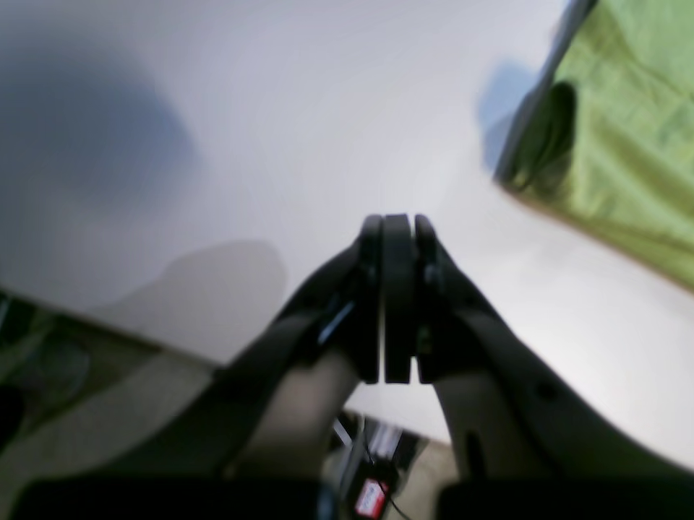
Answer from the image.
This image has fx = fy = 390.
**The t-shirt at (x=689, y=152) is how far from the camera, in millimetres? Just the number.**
205

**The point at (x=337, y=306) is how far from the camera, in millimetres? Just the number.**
85

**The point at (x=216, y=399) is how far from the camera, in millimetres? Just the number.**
65

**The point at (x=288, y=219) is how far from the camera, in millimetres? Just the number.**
173

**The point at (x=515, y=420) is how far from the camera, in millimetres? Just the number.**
57

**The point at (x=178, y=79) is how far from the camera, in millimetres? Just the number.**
163

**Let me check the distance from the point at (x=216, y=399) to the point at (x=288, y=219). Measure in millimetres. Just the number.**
115

